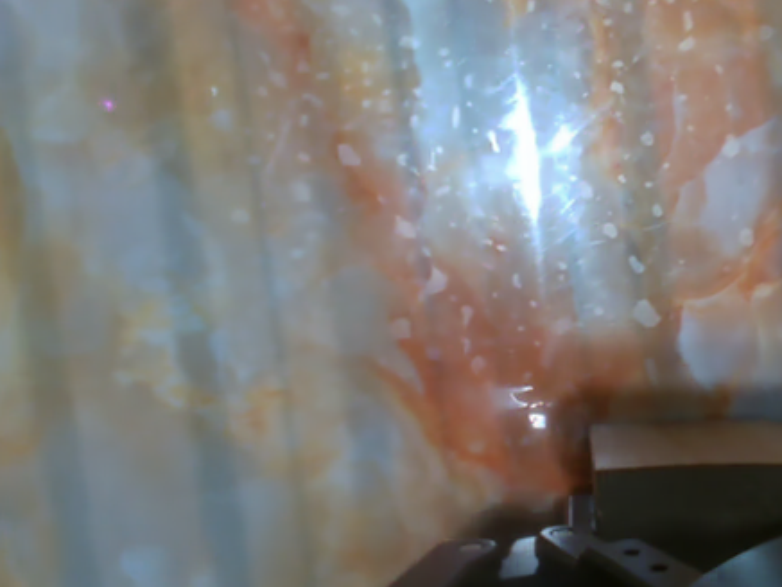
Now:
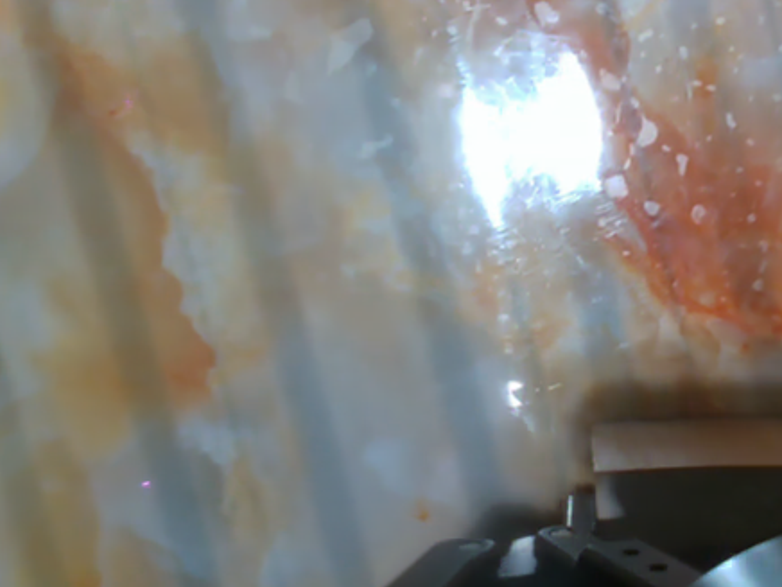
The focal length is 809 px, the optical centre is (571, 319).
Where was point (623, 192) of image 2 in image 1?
[406, 335]
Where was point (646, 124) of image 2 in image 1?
[436, 274]
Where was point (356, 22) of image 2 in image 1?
[161, 141]
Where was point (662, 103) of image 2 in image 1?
[454, 256]
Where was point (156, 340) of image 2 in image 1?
out of view
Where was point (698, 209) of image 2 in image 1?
[478, 360]
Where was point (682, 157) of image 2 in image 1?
[467, 309]
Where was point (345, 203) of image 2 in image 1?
[128, 313]
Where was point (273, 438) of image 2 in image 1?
[30, 534]
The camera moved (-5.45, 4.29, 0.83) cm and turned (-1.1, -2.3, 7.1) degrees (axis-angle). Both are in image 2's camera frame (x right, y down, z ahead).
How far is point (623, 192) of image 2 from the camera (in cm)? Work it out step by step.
In image 1: (406, 335)
Lens distortion: small
Corrected for the turn = (406, 335) rotated by (1.1, 2.3, -7.1) degrees = (442, 338)
Disparity in x = 442 - 623 = -181 px
Pixels from centre = 442 - 571 = -129 px
Depth = (focal length * move right - pixels from centre * move ahead) / disparity = (809 * (-5.45) - (-129) * 0.83) / (-181) = (-4409.05 - (-107.07)) / (-181) = -4301.98 / (-181) = 23.8 cm
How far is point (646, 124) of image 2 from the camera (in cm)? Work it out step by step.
In image 1: (436, 274)
Lens distortion: small
Corrected for the turn = (436, 274) rotated by (1.1, 2.3, -7.1) degrees = (464, 274)
Disparity in x = 464 - 646 = -182 px
Pixels from centre = 464 - 571 = -107 px
Depth = (focal length * move right - pixels from centre * move ahead) / disparity = (809 * (-5.45) - (-107) * 0.83) / (-182) = (-4409.05 - (-88.81)) / (-182) = -4320.24 / (-182) = 23.7 cm
